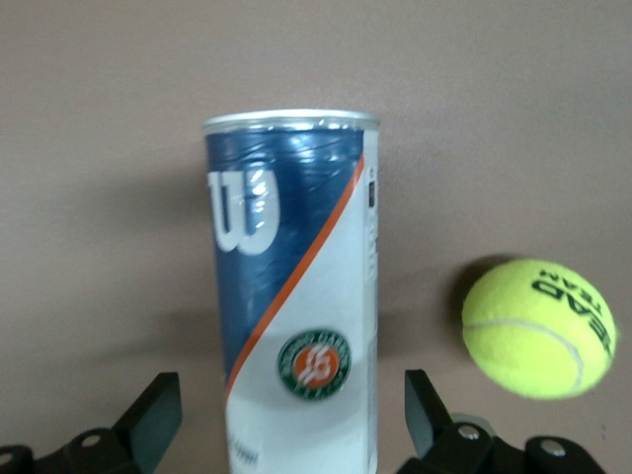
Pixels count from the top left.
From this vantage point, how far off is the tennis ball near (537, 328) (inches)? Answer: 6.4 in.
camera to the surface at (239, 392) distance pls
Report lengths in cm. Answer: 15.4 cm.
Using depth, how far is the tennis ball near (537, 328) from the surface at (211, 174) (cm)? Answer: 14.9 cm.
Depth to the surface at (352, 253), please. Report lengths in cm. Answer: 14.3 cm.
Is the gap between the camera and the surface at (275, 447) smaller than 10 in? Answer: Yes.
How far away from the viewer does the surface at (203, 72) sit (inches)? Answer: 7.6 in.
